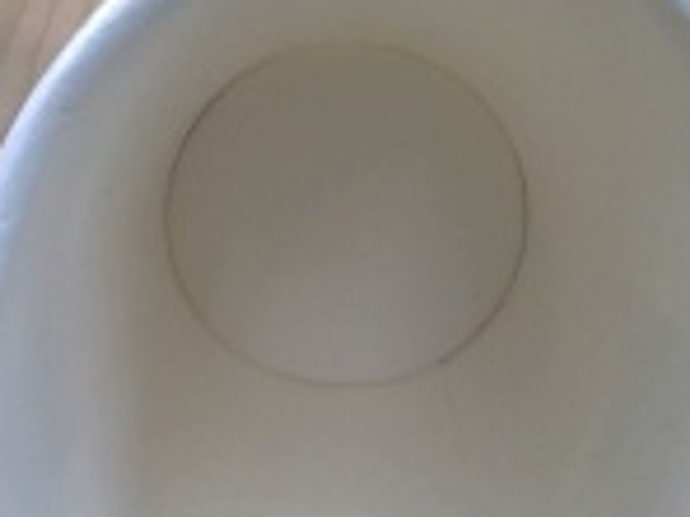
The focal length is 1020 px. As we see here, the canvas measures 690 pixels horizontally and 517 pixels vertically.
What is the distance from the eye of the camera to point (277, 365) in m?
0.128

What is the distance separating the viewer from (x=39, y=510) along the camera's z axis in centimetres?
7.7

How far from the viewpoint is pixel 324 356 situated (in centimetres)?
12.8

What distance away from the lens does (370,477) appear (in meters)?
0.112

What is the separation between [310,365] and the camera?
0.128 metres
